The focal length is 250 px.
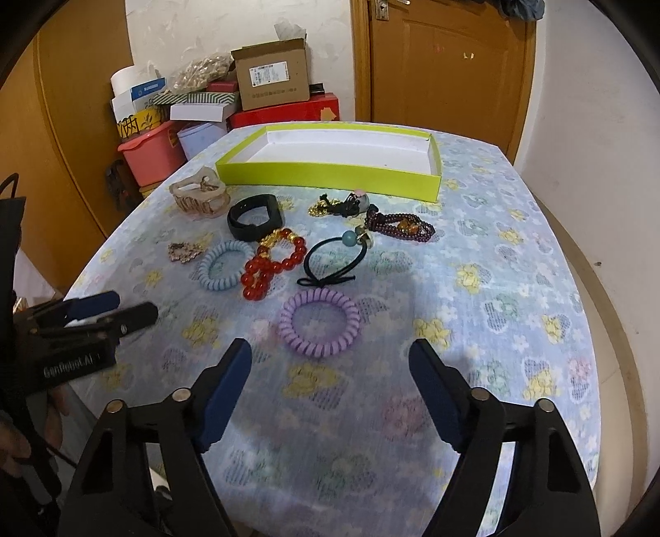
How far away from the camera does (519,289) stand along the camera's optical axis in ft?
0.566

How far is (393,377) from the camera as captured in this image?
5.58 inches

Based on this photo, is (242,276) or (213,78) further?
(213,78)

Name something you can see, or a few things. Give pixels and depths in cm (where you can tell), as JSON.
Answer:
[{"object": "lilac spiral hair tie", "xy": [319, 322]}, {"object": "pale blue spiral hair tie", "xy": [225, 264]}, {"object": "dark garnet-coloured bead bracelet", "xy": [402, 225]}, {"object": "small glittery ornament", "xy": [186, 250], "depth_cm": 22.7}, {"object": "red glass-bead bracelet", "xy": [268, 264]}, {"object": "shallow lime-green cardboard tray", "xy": [330, 172], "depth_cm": 26.0}]

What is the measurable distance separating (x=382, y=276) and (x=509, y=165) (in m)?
0.363

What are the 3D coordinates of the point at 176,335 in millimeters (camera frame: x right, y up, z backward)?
(-117, -45, -166)

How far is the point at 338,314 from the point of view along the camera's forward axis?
174mm

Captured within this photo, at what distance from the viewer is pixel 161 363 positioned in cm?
15.1

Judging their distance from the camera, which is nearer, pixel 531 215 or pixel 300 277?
pixel 300 277

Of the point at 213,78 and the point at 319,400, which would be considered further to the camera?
the point at 213,78

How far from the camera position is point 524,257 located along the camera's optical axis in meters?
0.195

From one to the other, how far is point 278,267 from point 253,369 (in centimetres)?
8.2

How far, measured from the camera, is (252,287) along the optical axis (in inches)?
6.98

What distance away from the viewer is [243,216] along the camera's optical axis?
0.837ft

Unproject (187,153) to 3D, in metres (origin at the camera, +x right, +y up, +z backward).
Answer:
(-0.517, 0.453, -0.742)

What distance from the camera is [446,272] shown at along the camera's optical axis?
0.624ft

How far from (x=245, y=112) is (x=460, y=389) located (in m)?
0.972

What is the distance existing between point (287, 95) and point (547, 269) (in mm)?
903
